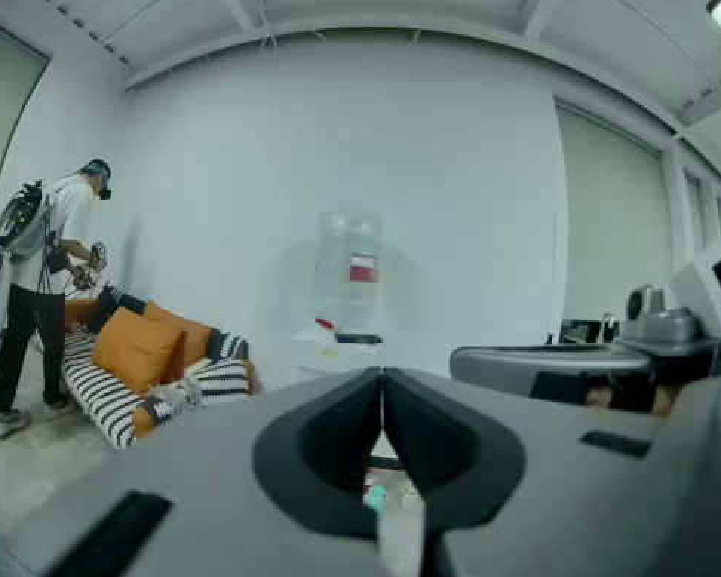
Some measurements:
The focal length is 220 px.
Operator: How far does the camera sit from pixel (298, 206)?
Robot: 43.4 inches
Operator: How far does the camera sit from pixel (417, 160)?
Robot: 39.0 inches
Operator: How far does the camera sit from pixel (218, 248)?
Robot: 46.7 inches
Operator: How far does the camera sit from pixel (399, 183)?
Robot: 39.9 inches
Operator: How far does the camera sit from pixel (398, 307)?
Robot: 41.3 inches
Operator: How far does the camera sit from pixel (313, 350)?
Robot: 30.7 inches
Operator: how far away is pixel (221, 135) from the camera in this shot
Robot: 45.4 inches
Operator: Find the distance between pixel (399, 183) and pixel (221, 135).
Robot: 47.9 inches
